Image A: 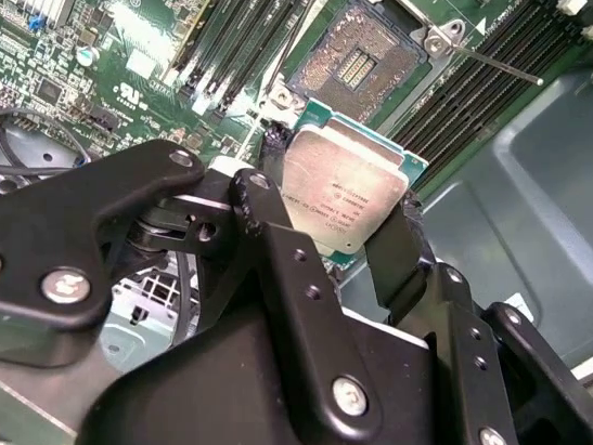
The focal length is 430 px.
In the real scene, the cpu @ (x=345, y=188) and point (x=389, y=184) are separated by 15 millimetres, point to point.
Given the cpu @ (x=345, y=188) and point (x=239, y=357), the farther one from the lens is the cpu @ (x=345, y=188).
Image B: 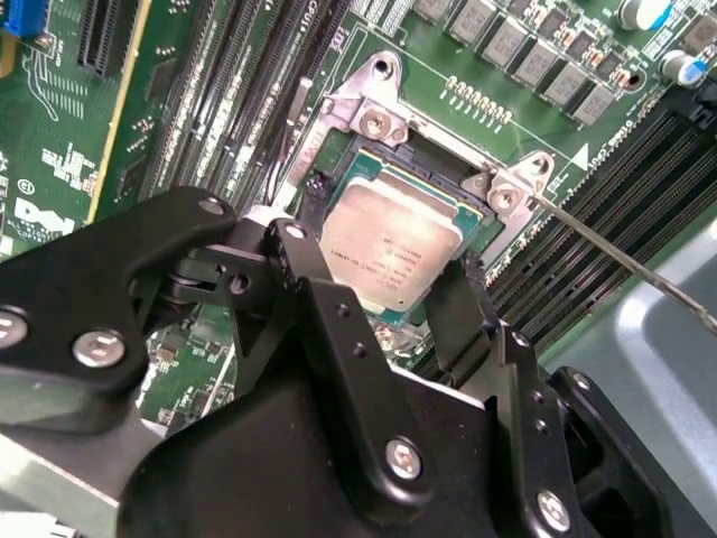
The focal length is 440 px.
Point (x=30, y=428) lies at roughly 57 millimetres from the camera.
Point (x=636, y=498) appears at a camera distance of 88 millimetres.
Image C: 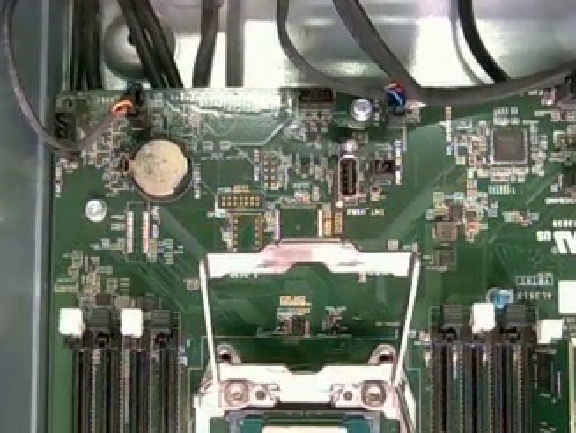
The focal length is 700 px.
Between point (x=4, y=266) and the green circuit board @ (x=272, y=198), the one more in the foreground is point (x=4, y=266).
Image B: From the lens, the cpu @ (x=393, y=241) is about 143 millimetres away.
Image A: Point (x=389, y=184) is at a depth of 142 millimetres.
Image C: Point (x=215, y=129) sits 252 millimetres from the camera.
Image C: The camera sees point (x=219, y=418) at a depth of 235 millimetres.
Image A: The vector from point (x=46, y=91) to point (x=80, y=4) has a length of 56 millimetres.
